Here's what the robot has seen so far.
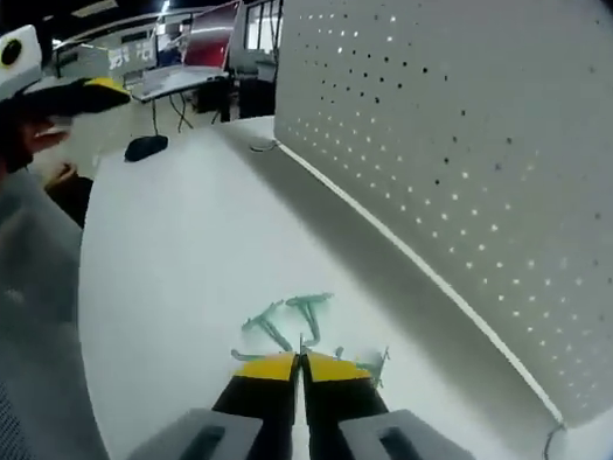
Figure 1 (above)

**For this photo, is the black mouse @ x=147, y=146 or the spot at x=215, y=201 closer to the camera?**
The spot at x=215, y=201.

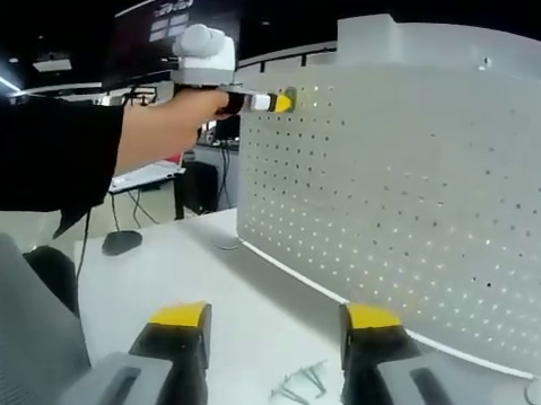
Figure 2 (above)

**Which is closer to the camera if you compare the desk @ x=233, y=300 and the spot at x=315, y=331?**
The spot at x=315, y=331.

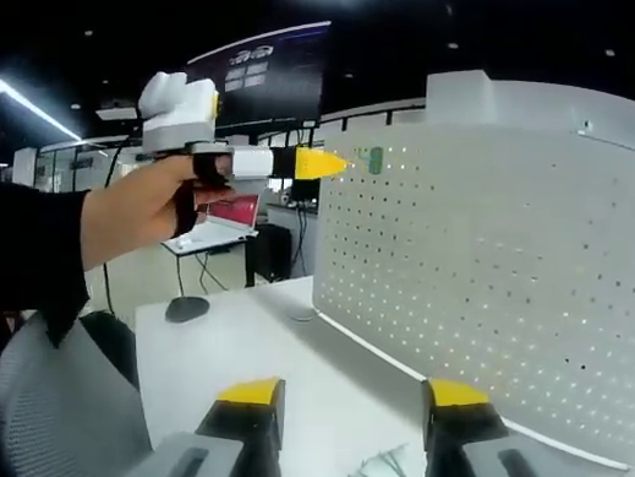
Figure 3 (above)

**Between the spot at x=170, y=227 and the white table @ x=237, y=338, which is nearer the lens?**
The spot at x=170, y=227.

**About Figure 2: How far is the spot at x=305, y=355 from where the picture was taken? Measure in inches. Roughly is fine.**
10 inches.

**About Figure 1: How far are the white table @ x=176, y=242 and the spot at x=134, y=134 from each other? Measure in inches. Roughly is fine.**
122 inches.

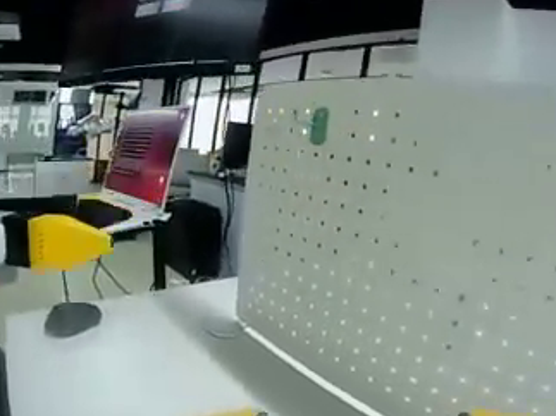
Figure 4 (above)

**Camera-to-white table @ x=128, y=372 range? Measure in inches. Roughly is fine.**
16 inches.

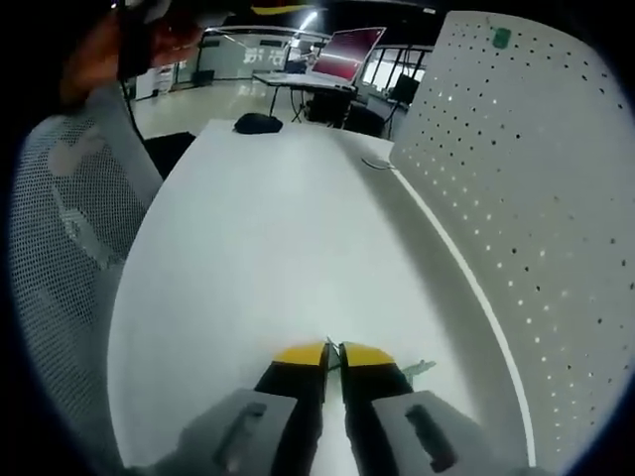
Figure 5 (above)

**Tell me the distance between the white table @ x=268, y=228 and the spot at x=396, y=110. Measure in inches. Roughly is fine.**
100 inches.

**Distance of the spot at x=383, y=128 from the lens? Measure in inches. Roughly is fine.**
85 inches.

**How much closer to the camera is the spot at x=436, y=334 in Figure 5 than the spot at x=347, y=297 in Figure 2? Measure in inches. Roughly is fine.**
8 inches.

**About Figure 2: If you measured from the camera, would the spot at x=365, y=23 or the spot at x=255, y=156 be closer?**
The spot at x=255, y=156.

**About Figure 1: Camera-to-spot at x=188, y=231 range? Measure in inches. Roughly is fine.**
11 inches.

